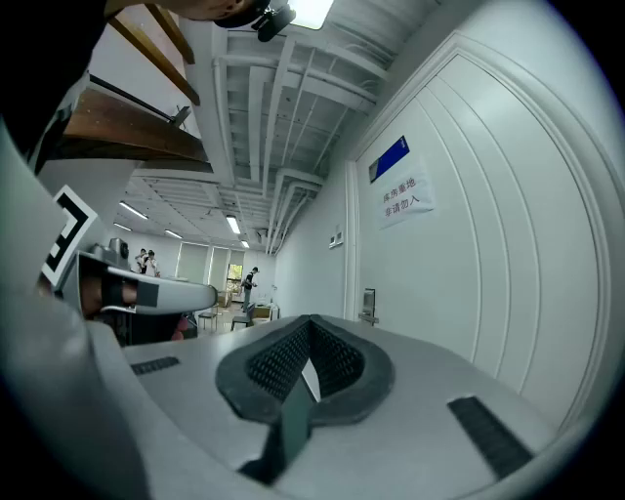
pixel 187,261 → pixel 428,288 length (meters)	5.1
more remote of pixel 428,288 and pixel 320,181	pixel 320,181
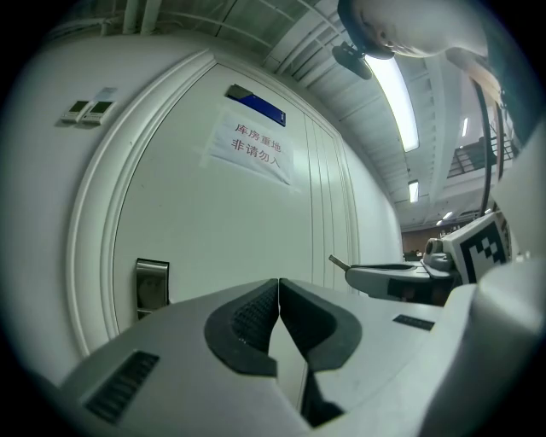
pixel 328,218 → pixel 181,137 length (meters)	0.6
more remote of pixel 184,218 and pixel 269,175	pixel 269,175
